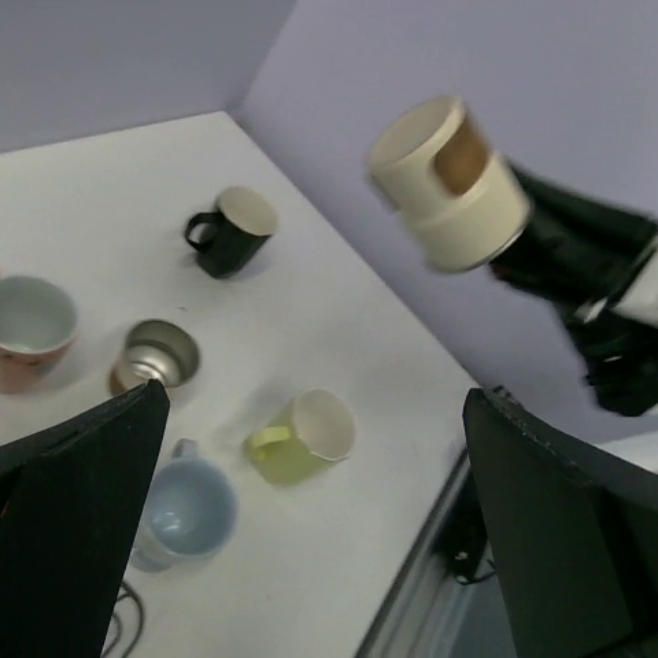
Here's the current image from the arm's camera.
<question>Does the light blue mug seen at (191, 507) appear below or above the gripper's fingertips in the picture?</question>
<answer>Below.</answer>
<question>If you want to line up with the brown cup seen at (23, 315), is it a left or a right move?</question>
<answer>left</answer>
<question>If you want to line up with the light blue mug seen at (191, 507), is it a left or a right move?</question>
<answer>left</answer>
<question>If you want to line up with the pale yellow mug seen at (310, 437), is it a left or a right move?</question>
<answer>left</answer>
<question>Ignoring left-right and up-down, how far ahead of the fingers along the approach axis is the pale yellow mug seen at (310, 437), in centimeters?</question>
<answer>18.2</answer>
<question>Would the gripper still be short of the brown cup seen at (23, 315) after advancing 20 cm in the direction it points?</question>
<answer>Yes.</answer>
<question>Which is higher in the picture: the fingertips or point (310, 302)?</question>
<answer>Point (310, 302).</answer>
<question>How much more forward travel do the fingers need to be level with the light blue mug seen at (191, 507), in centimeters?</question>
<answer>11.1</answer>
